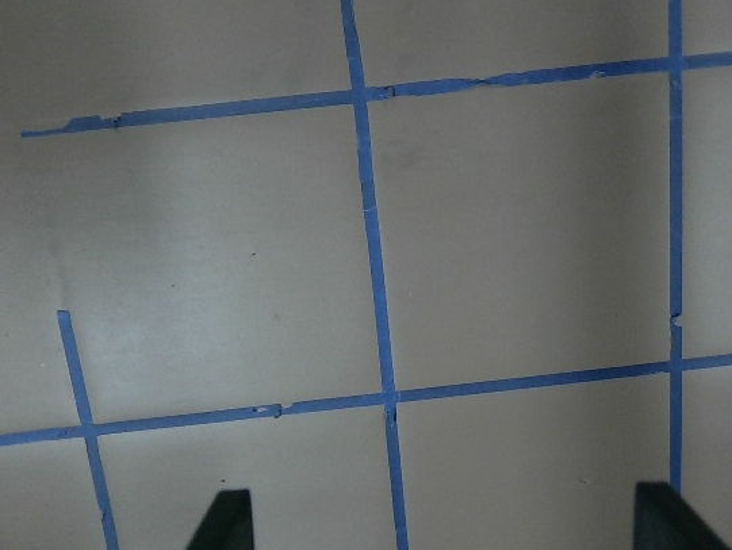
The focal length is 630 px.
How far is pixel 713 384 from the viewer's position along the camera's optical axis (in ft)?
1.68

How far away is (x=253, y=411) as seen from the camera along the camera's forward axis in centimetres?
51.7

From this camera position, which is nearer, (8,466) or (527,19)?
(527,19)

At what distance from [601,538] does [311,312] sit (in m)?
0.32

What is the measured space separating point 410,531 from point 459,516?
0.04m

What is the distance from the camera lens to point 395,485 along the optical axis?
0.53 metres

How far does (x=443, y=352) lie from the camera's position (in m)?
0.51

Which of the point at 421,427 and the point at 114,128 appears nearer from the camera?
the point at 114,128

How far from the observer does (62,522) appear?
53.7 cm

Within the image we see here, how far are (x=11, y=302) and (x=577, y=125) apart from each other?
454mm

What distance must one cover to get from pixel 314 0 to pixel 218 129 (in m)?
0.12

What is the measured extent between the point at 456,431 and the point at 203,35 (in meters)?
0.36

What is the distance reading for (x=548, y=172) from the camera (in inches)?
18.71

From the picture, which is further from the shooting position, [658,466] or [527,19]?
[658,466]

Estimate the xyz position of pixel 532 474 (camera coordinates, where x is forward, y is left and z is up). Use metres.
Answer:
(0.529, -0.141, -0.169)

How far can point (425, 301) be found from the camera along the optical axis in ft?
1.63

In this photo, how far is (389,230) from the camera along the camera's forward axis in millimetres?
485

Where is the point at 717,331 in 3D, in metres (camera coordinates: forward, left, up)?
(0.502, -0.287, -0.046)

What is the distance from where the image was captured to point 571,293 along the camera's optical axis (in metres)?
0.49

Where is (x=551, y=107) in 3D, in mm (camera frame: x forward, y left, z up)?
(465, -139, 125)

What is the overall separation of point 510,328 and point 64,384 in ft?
1.18
